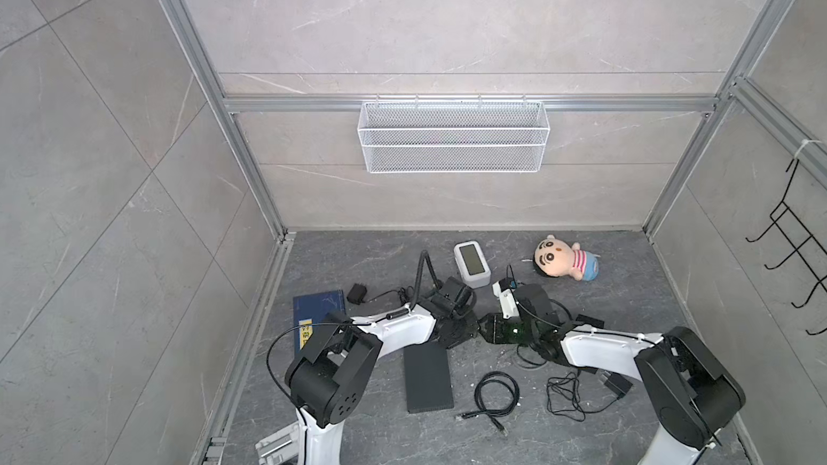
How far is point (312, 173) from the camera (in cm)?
110.5
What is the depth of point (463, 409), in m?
0.88
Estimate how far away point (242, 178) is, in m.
1.07
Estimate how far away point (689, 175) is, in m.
1.09
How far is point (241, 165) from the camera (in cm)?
104.9
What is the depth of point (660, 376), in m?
0.49
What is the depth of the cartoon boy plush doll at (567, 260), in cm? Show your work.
Physical size: about 18.2 cm
Edge pixels: (534, 250), (600, 271)
Apparent size = sqrt((600 - 534)^2 + (271 - 250)^2) = 69 px
Focal length: about 390 px
Depth = focal length * physical size / apparent size = 390 * 18.2 / 69 = 102.9 cm
